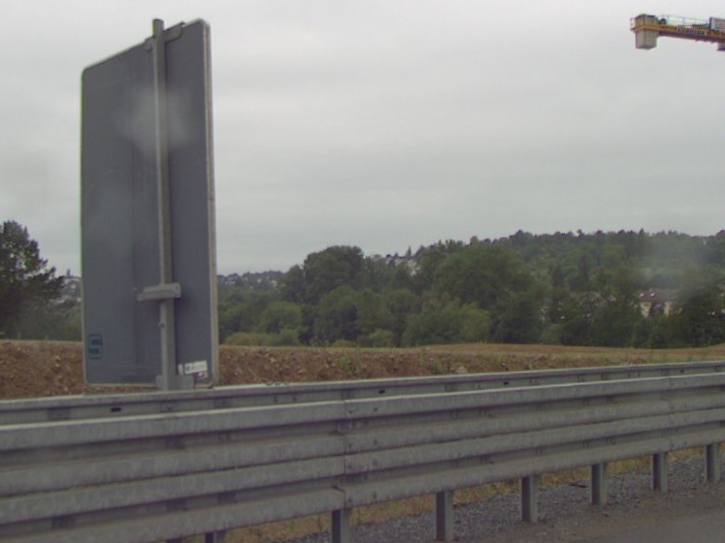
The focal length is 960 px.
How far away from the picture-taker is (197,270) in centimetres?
540

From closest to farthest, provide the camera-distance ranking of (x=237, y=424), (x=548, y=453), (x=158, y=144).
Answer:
(x=237, y=424), (x=158, y=144), (x=548, y=453)

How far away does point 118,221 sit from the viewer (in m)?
5.88

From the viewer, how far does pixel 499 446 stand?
268 inches

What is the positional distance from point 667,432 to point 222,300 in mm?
4883

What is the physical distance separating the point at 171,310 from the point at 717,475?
6264 millimetres

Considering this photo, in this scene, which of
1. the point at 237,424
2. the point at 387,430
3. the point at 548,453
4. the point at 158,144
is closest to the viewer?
the point at 237,424

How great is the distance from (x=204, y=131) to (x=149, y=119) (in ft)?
1.60

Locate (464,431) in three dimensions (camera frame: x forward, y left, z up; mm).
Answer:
(6560, -662, -1034)

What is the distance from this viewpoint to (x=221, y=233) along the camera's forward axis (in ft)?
17.5

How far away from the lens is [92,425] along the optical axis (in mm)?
4486

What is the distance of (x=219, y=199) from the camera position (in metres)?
5.42

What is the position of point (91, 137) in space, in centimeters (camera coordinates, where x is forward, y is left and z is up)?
(608, 175, 84)

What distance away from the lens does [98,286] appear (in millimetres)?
5969

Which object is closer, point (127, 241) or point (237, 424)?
point (237, 424)

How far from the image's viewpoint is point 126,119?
19.4ft

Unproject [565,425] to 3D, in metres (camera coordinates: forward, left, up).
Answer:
(7.36, -1.48, -1.10)

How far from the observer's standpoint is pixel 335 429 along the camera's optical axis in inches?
224

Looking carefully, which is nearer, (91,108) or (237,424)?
(237,424)

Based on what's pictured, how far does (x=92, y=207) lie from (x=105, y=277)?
456 mm

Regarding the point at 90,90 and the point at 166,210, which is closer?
the point at 166,210

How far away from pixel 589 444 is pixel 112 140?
170 inches

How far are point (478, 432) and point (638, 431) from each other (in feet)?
7.24
